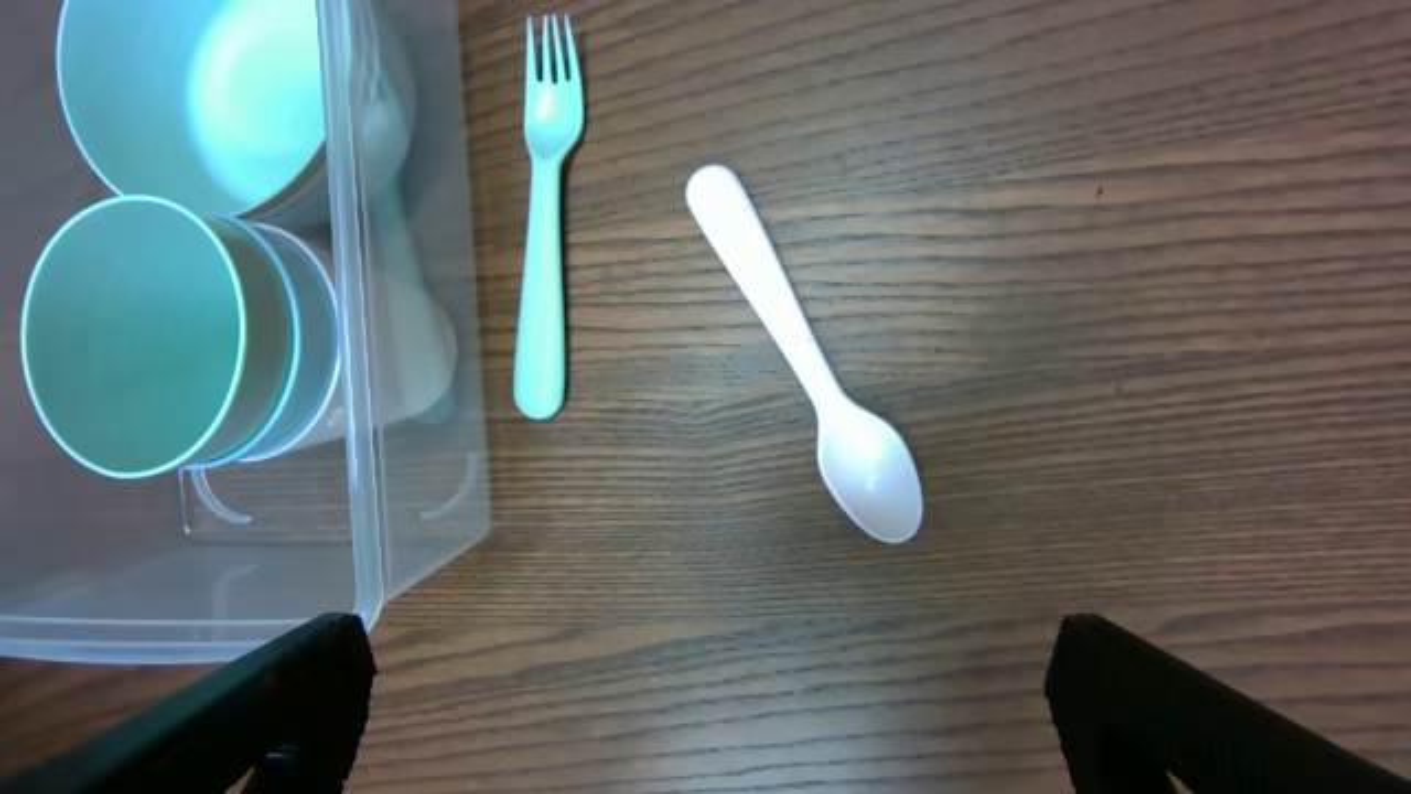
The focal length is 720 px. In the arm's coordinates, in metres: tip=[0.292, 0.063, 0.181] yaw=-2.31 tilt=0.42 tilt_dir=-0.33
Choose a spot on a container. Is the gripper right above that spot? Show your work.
Container: pixel (168, 570)
Going straight down, the gripper lands at: (784, 461)
Gap right in the image ≈ -0.268 m
Gap up in the image ≈ -0.055 m
Image right, in the arm's axes = (cos(yaw), sin(yaw)) = (cos(-2.31), sin(-2.31)) = (-0.674, -0.739)
Image up, in the arm's axes = (-sin(yaw), cos(yaw)) = (0.739, -0.674)
Move = gap right * image right + gap up * image up = -0.268 * (-0.674, -0.739) + (-0.055) * (0.739, -0.674) = (0.140, 0.235) m
New position = tip + move = (0.292, 0.063) + (0.140, 0.235) = (0.432, 0.298) m
Length of the move = sqrt(0.140^2 + 0.235^2) = 0.274 m
Lined up (within 0.02 m)? 0.274 >= 0.02, so no
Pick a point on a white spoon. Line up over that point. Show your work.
White spoon: pixel (865, 459)
Going straight down, the gripper lands at: (784, 461)
Gap right in the image ≈ 0.031 m
Gap up in the image ≈ 0.003 m
Image right, in the arm's axes = (cos(yaw), sin(yaw)) = (cos(-2.31), sin(-2.31)) = (-0.674, -0.739)
Image up, in the arm's axes = (-sin(yaw), cos(yaw)) = (0.739, -0.674)
Move = gap right * image right + gap up * image up = 0.031 * (-0.674, -0.739) + 0.003 * (0.739, -0.674) = (-0.019, -0.025) m
New position = tip + move = (0.292, 0.063) + (-0.019, -0.025) = (0.273, 0.038) m
Length of the move = sqrt((-0.019)^2 + (-0.025)^2) = 0.031 m
Already lined up (within 0.02 m)? 0.031 >= 0.02, so no
